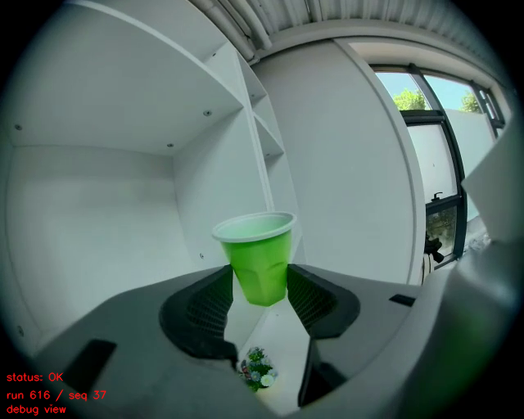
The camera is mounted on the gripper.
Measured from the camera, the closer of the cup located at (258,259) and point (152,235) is the cup located at (258,259).
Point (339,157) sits 572 millimetres from the camera.
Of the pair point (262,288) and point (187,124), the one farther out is point (187,124).
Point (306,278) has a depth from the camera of 70 millimetres.
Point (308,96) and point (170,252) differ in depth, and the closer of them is point (170,252).
